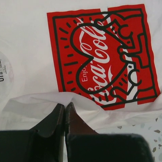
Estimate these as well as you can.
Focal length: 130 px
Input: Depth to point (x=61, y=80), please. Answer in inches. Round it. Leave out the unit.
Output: 12
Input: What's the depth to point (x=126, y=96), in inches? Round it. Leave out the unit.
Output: 13
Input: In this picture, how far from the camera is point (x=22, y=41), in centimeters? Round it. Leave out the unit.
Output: 29
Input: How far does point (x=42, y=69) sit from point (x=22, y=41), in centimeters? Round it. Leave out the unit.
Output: 8
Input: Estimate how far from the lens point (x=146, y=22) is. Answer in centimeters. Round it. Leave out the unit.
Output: 35
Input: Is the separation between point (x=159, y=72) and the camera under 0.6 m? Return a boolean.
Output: true
